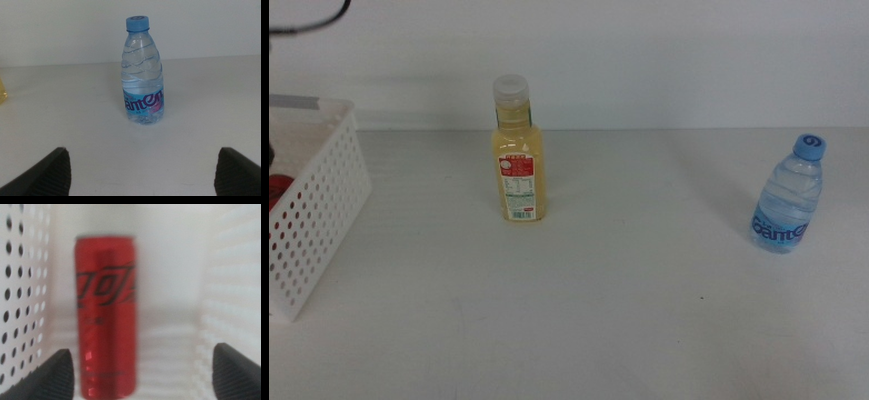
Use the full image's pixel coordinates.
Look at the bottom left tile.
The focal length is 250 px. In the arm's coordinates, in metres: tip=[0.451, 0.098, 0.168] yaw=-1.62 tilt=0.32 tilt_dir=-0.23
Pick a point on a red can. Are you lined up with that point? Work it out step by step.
Red can: pixel (106, 313)
Where the gripper would land: (135, 327)
Offset right in the image ≈ -0.025 m
Offset up in the image ≈ 0.019 m
Image right, in the arm's axes = (cos(yaw), sin(yaw)) = (cos(-1.62), sin(-1.62)) = (-0.049, -0.999)
Image up, in the arm's axes = (-sin(yaw), cos(yaw)) = (0.999, -0.049)
Move = offset right × image right + offset up × image up = -0.025 × (-0.049, -0.999) + 0.019 × (0.999, -0.049) = (0.020, 0.024) m
Target = tip + move = (0.451, 0.098) + (0.020, 0.024) = (0.471, 0.122) m
Length of the move = √(0.020² + 0.024²) = 0.031 m
Lined up (within 0.02 m)? 0.031 ≥ 0.02, so no
